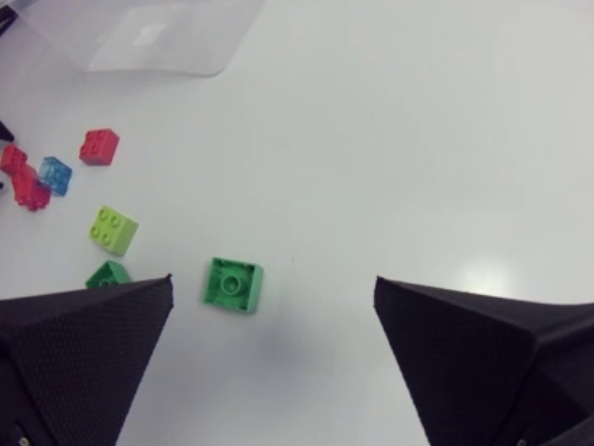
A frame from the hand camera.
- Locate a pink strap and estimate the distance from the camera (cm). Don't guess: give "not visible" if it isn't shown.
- not visible
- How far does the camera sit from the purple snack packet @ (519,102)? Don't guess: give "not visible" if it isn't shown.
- not visible
- Do you see a green brick anywhere?
- Yes.
